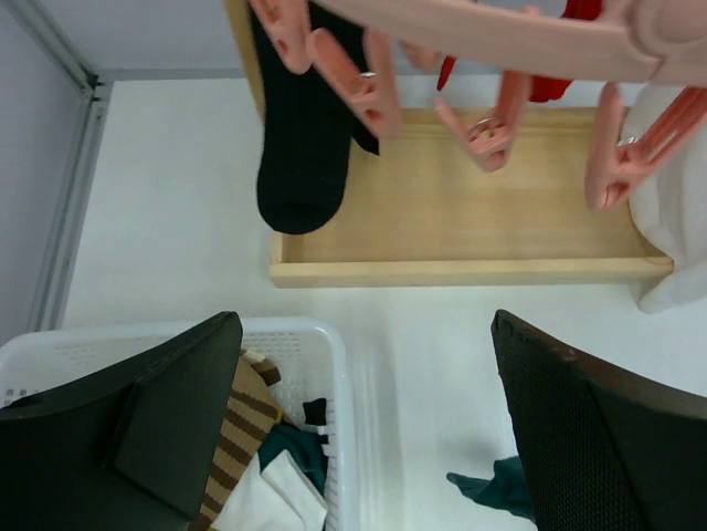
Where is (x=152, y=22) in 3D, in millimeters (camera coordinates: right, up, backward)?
(-291, 343, -602)

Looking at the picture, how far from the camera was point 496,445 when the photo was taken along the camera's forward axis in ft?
1.589

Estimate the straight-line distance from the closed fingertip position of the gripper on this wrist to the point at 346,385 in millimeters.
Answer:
277

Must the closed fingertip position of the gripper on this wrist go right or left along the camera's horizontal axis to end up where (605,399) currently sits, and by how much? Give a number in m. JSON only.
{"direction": "right", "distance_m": 0.044}

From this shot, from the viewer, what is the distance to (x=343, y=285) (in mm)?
541

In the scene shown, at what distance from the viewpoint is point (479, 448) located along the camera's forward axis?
48.3cm

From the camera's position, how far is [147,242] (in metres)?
0.567

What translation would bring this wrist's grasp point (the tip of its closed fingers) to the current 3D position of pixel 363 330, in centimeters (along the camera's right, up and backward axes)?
(0.5, -5.9, -37.9)

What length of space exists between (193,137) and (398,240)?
0.334 meters

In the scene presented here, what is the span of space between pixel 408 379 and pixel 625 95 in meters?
0.543

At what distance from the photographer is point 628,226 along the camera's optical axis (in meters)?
0.571

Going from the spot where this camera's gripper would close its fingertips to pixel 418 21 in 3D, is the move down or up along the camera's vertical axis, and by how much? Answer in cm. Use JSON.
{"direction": "up", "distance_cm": 10.6}

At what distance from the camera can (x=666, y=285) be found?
496 mm

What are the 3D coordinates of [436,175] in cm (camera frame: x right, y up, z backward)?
(10.7, 12.6, -59.7)

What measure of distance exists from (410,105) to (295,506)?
54.4 cm

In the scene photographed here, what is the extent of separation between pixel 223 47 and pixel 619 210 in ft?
2.015

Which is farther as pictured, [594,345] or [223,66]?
[223,66]

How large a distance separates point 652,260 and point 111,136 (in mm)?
741

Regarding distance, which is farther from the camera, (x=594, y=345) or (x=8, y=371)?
(x=594, y=345)

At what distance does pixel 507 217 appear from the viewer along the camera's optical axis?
57.6 centimetres

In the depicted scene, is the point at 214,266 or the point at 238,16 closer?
the point at 238,16

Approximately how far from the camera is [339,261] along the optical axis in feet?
1.820

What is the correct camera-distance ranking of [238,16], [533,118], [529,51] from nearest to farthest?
[529,51], [238,16], [533,118]

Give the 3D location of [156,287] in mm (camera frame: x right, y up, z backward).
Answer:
(-258, -26, -546)

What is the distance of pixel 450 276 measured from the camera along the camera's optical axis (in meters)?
0.510

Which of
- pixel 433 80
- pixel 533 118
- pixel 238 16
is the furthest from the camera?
pixel 433 80

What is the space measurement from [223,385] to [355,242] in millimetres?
437
